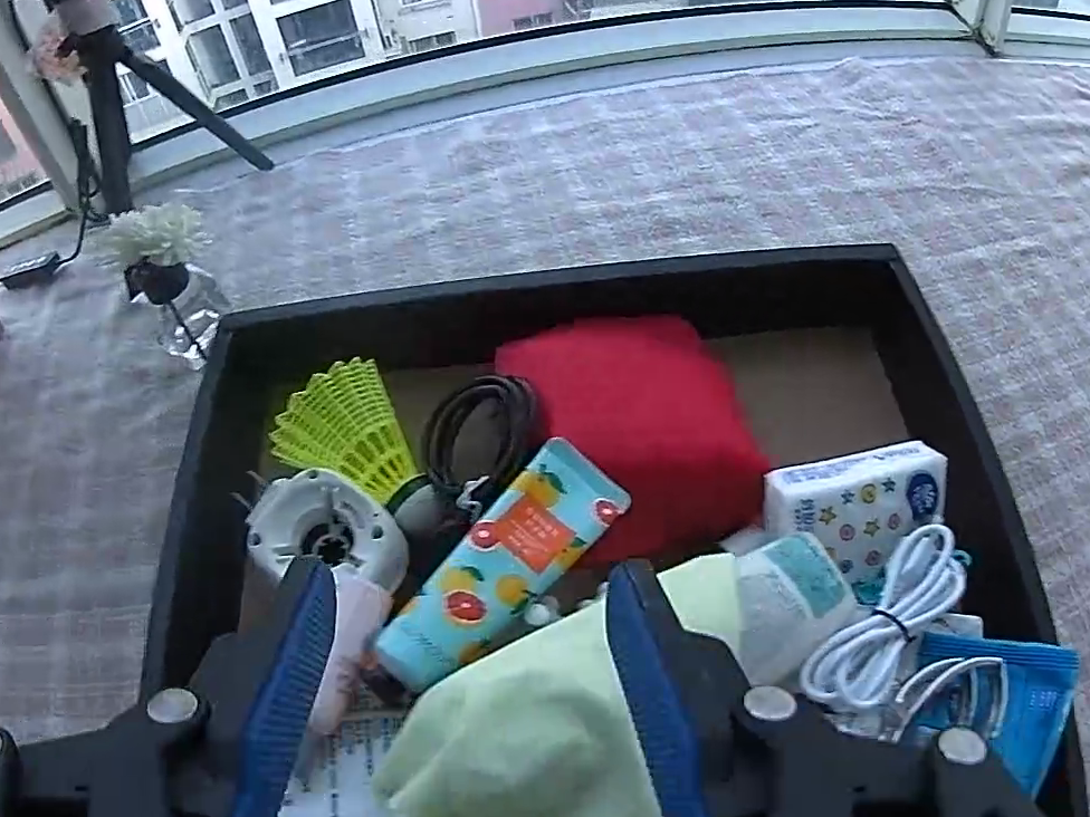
If the tissue pack gets towed away from the middle of the image, which side goes last, right or left?
A: right
B: left
Answer: B
Would someone who claims the tissue pack lies left of the image centre be mistaken?
A: no
B: yes
Answer: B
